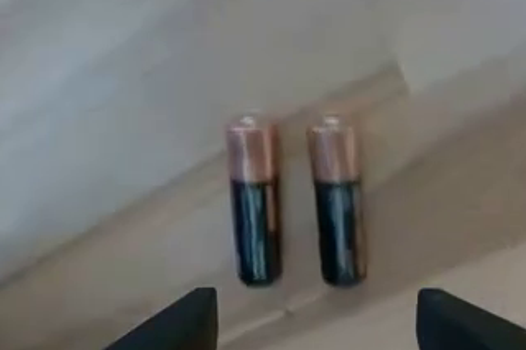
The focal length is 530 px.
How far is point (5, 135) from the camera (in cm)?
15.5
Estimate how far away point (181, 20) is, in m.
0.142
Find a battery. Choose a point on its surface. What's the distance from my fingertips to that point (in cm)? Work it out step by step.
Where the fingertips would meet: at (325, 317), depth ≈ 11.0 cm
Battery: at (252, 142), depth ≈ 14.6 cm
Forward = object depth - fingertip depth = 14.6 - 11.0 = 3.6 cm
Right of the fingertips ≈ -1.7 cm
Down from the fingertips ≈ -4.1 cm
Straight-line distance = √(forward² + right² + down²) = √(3.6² + (-1.7)² + (-4.1)²) = 5.7 cm
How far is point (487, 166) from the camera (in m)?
0.157
